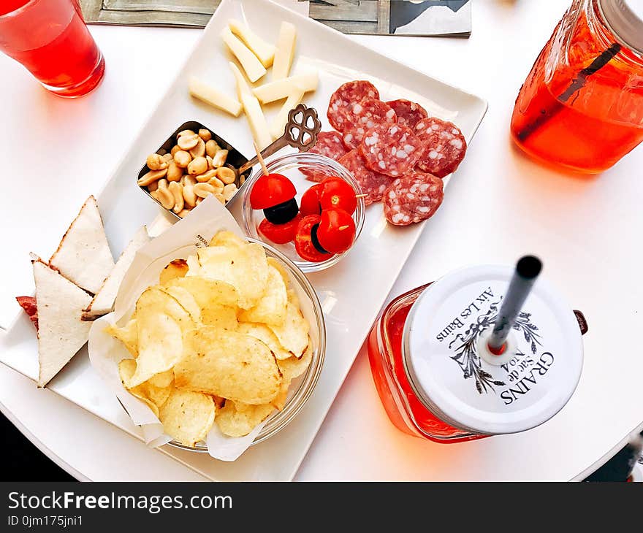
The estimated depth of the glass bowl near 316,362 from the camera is 60.6 cm.
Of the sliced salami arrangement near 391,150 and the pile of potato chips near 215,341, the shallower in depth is the pile of potato chips.
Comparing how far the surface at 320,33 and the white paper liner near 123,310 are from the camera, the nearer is the white paper liner near 123,310.
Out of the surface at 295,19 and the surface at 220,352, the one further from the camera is the surface at 295,19.
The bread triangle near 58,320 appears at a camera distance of 61.8 cm.
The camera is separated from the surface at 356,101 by 68.6 cm.
